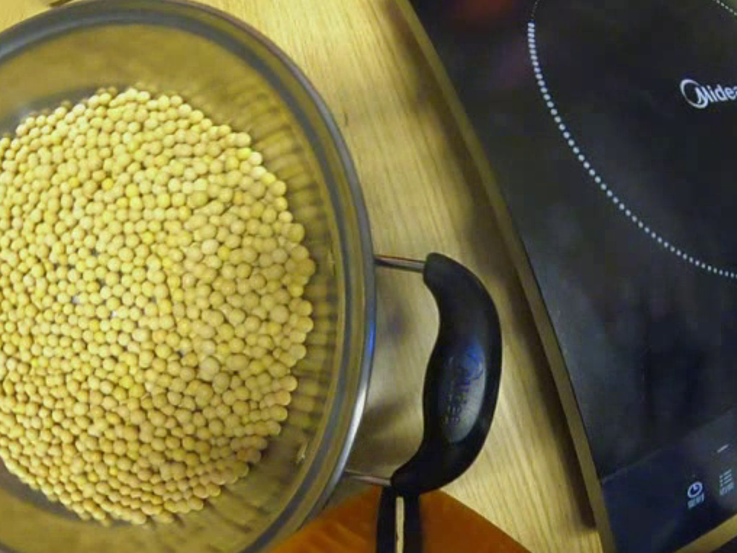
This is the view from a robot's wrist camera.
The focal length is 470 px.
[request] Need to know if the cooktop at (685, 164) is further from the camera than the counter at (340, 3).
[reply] No
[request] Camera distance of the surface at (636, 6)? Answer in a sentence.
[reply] The surface at (636, 6) appears at a camera distance of 15.0 centimetres.
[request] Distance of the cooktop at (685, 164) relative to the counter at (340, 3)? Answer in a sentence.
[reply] The 3D distance between the counter at (340, 3) and the cooktop at (685, 164) comes to 19.2 centimetres.
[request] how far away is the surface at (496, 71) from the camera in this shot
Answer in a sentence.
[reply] The range from the camera to the surface at (496, 71) is 14.7 centimetres.
